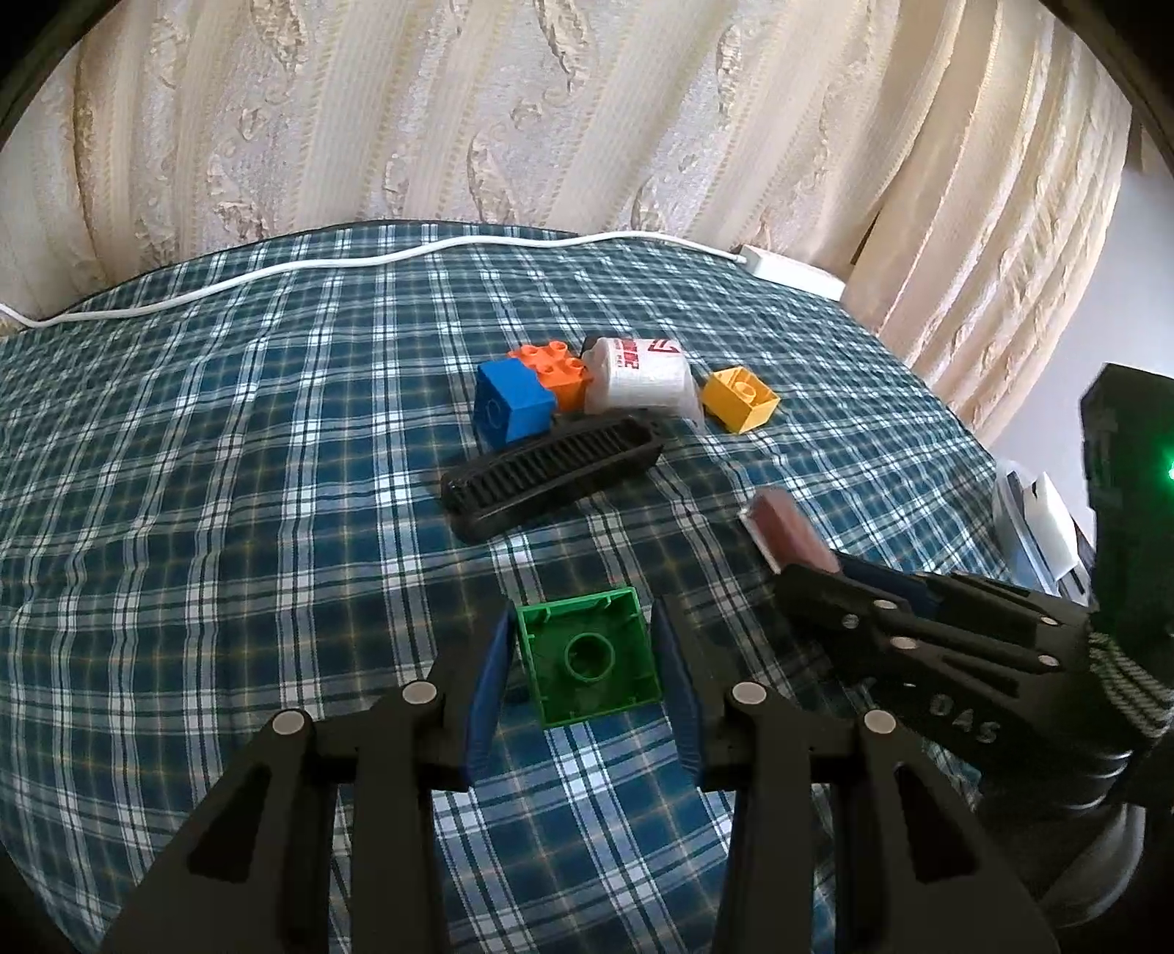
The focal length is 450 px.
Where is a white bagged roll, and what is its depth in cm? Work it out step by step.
Location: (643, 375)
Edge pixels: (586, 369), (698, 387)
Apparent size = sqrt((698 - 586)**2 + (387 - 369)**2) = 113 px
Physical size ~ 5.3 cm
Depth = focal length * physical size / apparent size = 450 * 5.3 / 113 = 21.1 cm
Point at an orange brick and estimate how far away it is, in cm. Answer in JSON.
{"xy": [555, 371], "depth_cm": 19.8}
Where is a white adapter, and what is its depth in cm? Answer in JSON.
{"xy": [789, 270], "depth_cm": 46.8}
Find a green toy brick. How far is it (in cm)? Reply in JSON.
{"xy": [588, 657], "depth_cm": 11.1}
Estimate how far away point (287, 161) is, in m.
0.23
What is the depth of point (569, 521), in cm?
16.9
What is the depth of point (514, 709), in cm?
12.0
